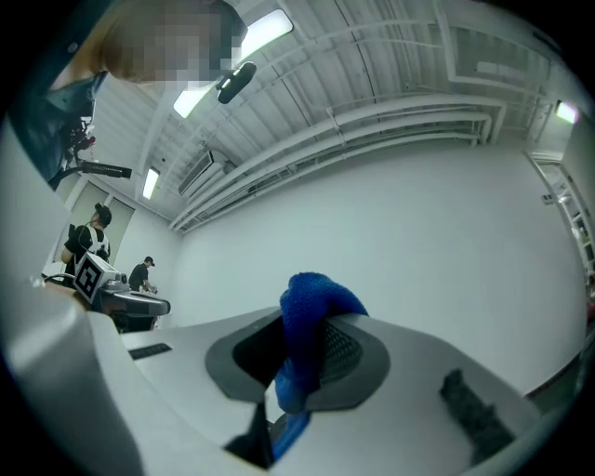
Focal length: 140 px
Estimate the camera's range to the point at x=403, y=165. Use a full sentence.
Along the camera's viewing axis, the point at x=403, y=165 is 3.4 feet out.
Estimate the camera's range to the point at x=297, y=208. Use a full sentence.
Along the camera's viewing axis, the point at x=297, y=208 is 4.8 feet out.
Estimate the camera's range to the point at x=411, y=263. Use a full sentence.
Along the camera's viewing axis, the point at x=411, y=263 is 2.5 feet out.
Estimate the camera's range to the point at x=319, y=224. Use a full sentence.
Along the camera's viewing axis, the point at x=319, y=224 is 4.1 feet out.
